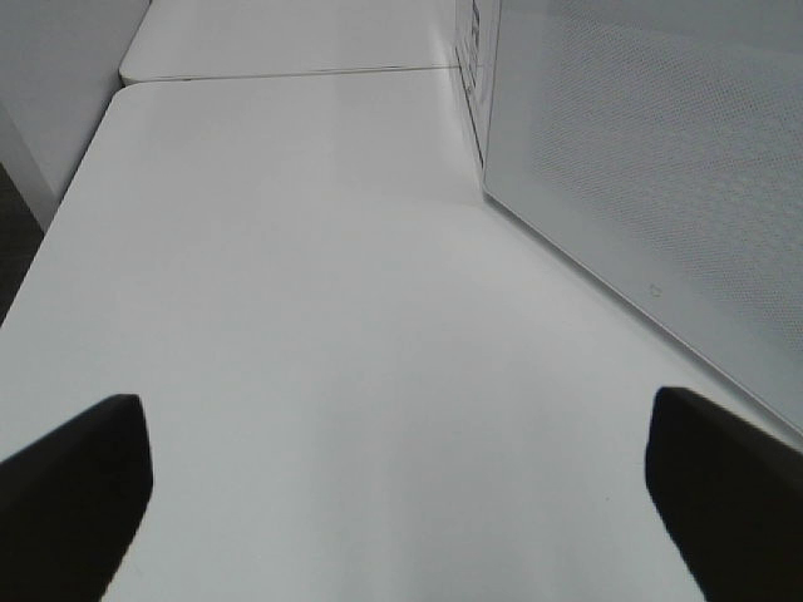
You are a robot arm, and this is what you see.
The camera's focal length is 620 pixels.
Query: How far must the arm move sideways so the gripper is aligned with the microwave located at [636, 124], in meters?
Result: 0.143 to the right
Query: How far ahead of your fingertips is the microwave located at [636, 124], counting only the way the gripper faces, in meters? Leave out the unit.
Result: 0.269
